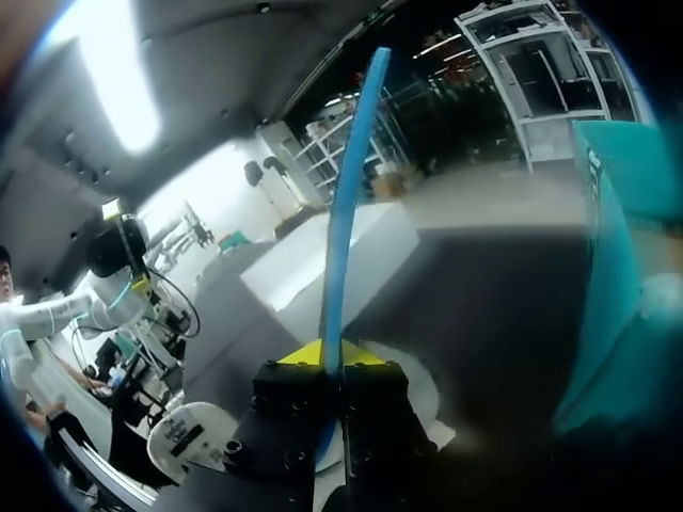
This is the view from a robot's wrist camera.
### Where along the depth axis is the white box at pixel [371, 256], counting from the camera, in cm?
36.1 cm.

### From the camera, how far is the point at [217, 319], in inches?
29.9 in.

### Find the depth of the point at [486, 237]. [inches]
12.3 in.

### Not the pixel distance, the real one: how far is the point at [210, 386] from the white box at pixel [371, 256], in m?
0.452 m.

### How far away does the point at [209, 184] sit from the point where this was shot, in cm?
391.6 cm.

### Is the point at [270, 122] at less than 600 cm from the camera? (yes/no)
Yes.

